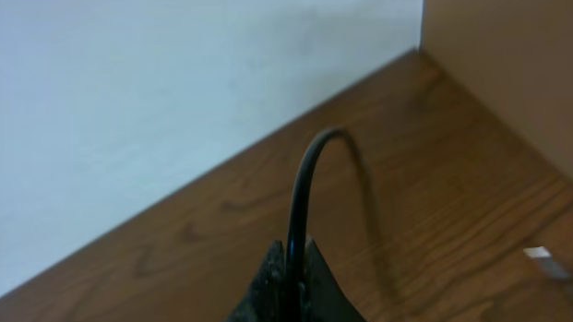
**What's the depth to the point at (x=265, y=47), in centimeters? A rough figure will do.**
About 36 centimeters

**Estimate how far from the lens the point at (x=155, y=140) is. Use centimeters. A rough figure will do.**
About 40 centimeters

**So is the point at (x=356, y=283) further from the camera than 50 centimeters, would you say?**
No

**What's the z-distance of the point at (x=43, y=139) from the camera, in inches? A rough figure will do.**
About 13 inches

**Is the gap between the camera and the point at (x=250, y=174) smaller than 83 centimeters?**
Yes

